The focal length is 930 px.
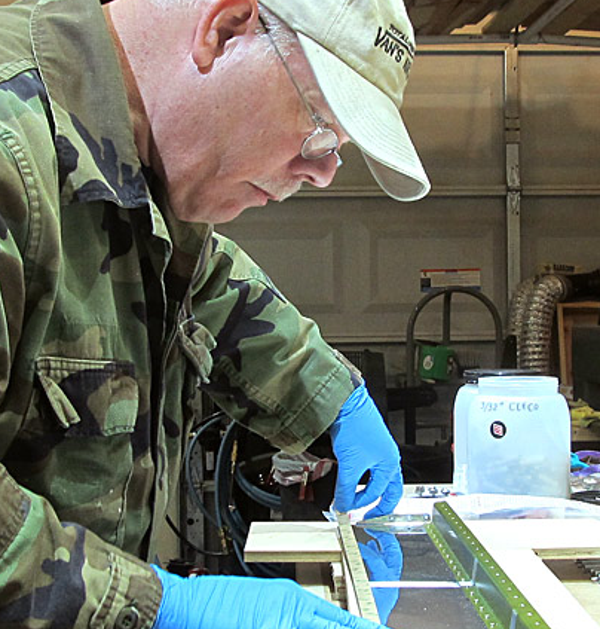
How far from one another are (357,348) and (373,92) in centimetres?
404

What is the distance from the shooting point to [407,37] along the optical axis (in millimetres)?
1221

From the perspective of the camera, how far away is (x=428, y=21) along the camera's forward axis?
4264 millimetres

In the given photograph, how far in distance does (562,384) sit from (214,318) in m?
3.37

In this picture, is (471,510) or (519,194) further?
(519,194)

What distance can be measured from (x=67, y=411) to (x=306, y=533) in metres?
0.70

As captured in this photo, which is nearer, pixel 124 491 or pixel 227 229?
pixel 124 491

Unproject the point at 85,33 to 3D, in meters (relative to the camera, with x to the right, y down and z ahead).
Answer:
(-0.25, -0.33, 1.10)

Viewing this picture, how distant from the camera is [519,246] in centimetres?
515

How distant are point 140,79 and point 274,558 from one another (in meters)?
0.75

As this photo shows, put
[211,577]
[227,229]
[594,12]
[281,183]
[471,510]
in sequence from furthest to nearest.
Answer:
[227,229] → [594,12] → [471,510] → [281,183] → [211,577]

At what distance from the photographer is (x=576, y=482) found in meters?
2.18

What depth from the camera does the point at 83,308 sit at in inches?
41.0

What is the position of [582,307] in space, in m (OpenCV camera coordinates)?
(1.44, -0.04, 4.79)

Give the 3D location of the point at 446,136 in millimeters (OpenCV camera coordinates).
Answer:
(814, -991, 5243)

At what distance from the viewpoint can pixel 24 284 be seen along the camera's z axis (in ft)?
3.05

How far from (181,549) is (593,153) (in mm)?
3103

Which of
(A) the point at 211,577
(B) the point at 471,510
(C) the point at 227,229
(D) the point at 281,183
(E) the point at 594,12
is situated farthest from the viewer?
(C) the point at 227,229

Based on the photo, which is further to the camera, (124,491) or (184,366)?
(184,366)

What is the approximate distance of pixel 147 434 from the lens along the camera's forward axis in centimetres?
115

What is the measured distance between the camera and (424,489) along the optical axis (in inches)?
82.8

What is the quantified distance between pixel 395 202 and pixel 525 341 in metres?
1.08

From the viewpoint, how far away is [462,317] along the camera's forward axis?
517 cm
